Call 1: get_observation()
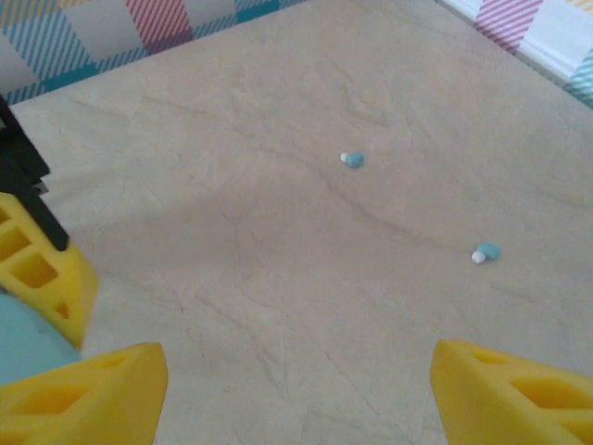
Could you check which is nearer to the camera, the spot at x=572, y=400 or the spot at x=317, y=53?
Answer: The spot at x=572, y=400.
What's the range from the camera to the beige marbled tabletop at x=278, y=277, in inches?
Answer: Approx. 14.5 in.
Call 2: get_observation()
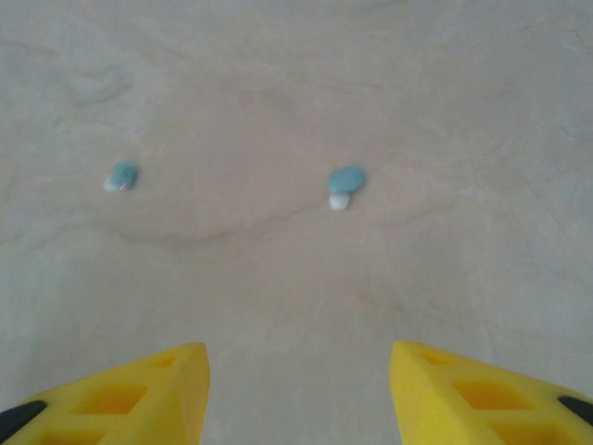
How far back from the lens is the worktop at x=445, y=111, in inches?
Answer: Approx. 8.2 in.
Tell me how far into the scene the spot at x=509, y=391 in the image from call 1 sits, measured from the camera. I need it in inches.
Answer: Approx. 2.5 in.
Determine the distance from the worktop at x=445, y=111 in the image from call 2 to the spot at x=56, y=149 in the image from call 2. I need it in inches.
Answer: Approx. 12.4 in.
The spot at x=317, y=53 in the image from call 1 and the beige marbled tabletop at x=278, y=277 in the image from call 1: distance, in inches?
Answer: Approx. 14.5 in.
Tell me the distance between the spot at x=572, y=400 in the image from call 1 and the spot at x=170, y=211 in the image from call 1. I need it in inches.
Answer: Approx. 15.9 in.
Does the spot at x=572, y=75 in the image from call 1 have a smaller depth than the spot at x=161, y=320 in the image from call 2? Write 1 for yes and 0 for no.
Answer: 0
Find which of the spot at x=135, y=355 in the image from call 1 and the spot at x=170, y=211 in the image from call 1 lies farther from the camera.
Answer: The spot at x=170, y=211 in the image from call 1.
